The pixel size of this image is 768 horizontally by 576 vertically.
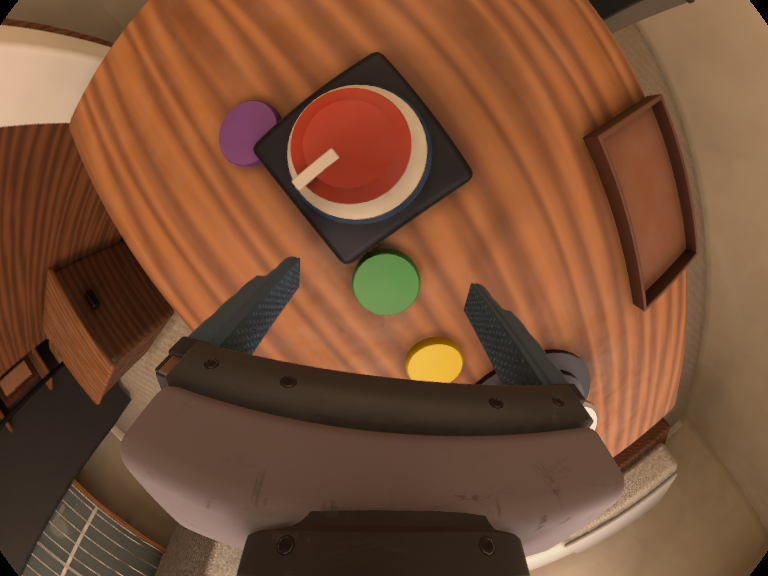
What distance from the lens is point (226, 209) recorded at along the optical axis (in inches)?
8.79

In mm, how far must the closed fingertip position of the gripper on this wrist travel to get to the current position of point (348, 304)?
63

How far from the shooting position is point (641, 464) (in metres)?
1.085

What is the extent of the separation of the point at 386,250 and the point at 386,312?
0.056 metres

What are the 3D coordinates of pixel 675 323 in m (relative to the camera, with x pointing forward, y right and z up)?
(0.274, 0.471, -0.057)

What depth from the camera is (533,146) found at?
201 millimetres

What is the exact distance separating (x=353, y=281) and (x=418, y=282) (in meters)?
0.055

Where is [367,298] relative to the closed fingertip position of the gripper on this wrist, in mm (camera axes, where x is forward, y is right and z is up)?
(35, -15, -12)

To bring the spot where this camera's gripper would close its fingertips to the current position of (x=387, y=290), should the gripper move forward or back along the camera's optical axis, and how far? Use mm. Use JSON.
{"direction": "forward", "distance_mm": 32}

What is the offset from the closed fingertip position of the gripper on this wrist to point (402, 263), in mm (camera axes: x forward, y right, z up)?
(24, 15, 18)

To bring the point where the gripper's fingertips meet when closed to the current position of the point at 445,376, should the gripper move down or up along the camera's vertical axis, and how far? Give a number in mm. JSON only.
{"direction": "down", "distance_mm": 94}

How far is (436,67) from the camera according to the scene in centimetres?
17.8

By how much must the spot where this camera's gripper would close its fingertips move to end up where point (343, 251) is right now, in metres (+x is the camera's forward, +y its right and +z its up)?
(0.013, -0.033, 0.027)

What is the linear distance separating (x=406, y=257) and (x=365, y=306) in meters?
0.056

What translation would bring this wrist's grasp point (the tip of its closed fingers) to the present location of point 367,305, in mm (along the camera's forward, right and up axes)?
(38, -15, -18)

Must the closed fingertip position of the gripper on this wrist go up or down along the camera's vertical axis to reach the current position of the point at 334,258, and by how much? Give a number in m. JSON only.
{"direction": "up", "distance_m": 0.023}

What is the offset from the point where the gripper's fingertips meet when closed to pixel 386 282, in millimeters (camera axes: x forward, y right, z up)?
(29, 2, 2)

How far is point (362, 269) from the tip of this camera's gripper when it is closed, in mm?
34

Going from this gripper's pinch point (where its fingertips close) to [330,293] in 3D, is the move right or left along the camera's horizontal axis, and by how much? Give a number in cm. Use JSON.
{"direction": "left", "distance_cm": 5.0}

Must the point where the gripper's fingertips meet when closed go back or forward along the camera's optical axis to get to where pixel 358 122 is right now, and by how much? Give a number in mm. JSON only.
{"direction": "back", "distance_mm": 83}
